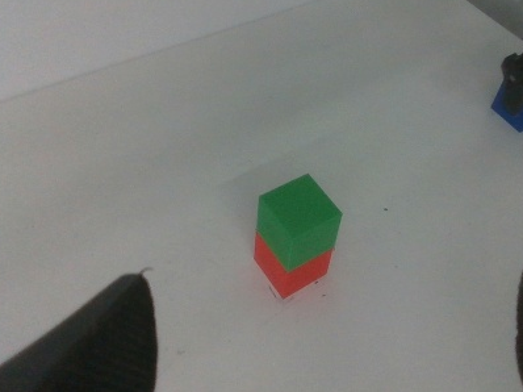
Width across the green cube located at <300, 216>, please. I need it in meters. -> 0.066
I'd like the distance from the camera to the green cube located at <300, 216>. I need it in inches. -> 18.6
